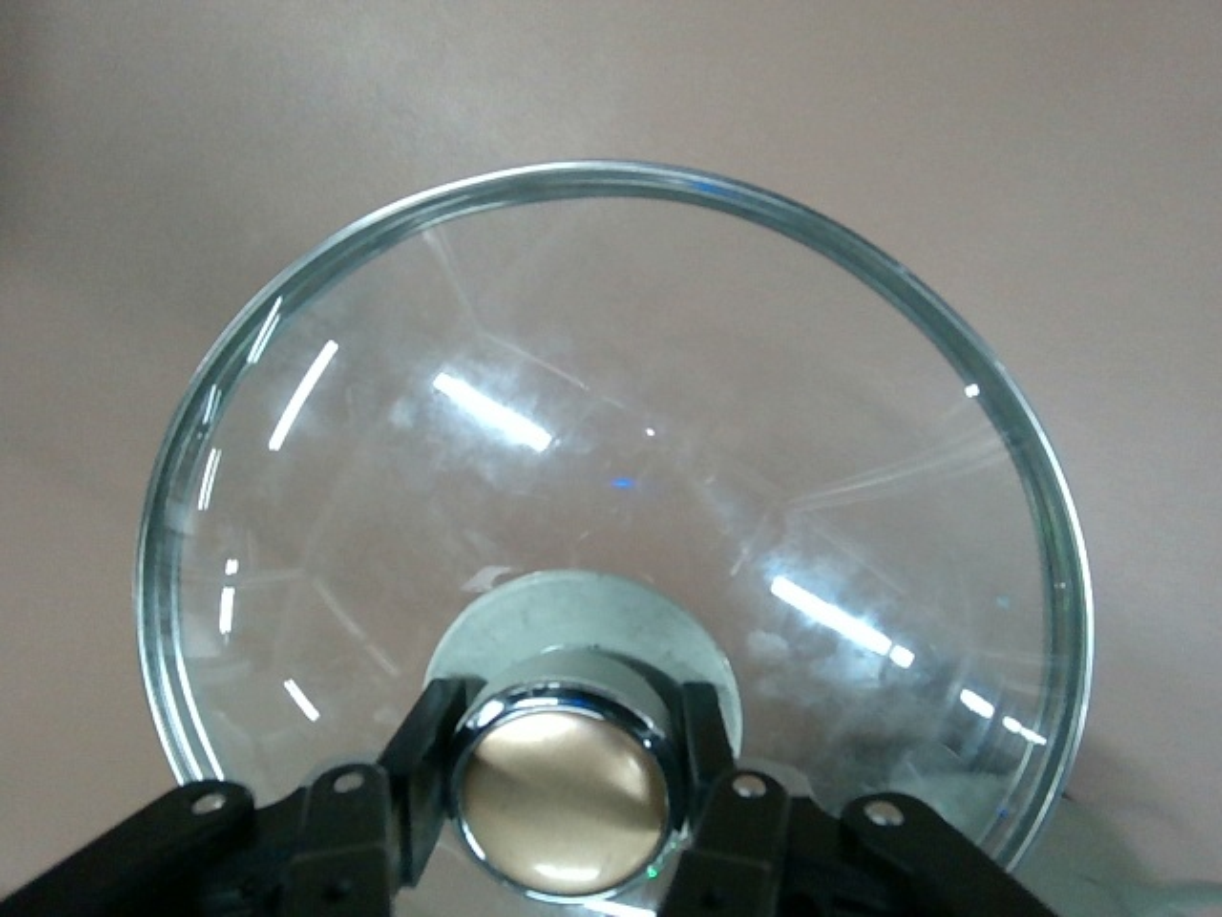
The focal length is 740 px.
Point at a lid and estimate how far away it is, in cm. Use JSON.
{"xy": [617, 449], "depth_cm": 30.3}
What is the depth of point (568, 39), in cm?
38.1
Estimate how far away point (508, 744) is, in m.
0.13
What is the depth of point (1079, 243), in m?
0.39
